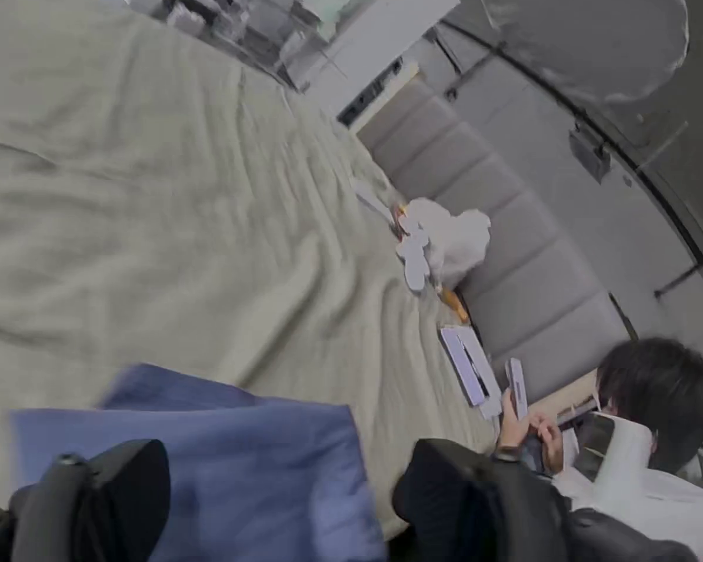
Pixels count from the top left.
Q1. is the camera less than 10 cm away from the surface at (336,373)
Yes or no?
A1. No

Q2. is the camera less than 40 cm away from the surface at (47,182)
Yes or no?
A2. Yes

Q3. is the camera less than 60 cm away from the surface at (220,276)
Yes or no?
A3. Yes

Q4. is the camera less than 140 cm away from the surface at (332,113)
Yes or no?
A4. No

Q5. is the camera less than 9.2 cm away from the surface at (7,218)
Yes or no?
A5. No

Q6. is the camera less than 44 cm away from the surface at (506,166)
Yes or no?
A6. No

